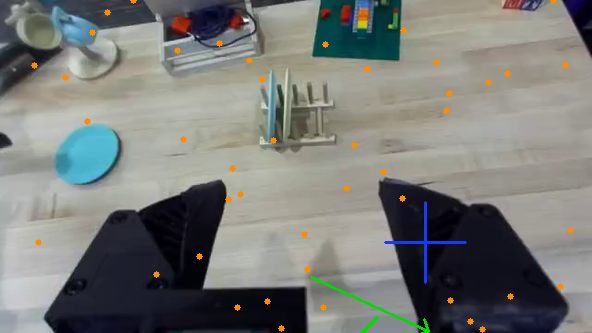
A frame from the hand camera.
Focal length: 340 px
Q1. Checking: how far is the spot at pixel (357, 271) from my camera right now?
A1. approx. 49.0 cm

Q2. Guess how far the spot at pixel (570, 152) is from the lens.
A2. approx. 52.5 cm

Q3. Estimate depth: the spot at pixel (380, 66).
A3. approx. 61.9 cm

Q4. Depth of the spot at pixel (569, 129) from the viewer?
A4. approx. 53.9 cm

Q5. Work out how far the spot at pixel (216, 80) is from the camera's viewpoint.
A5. approx. 64.2 cm

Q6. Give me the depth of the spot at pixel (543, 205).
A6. approx. 49.9 cm

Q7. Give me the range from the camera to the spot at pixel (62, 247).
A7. approx. 54.8 cm

